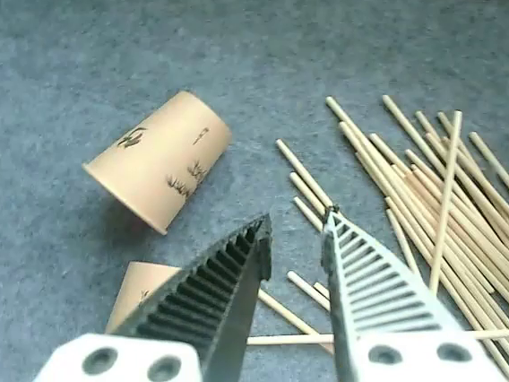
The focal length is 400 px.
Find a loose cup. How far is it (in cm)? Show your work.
Position in the image: (160, 159)
Opposite edges: (121, 202), (205, 104)
Span in the image = sqrt((205 - 121)^2 + (202 - 104)^2) = 129 px
Physical span: about 8.5 cm
Distance = focal length * physical span / span in the image = 400 * 8.5 / 129 = 26.4 cm
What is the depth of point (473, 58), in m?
0.347
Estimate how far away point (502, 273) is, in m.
0.298
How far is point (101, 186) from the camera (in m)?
0.323
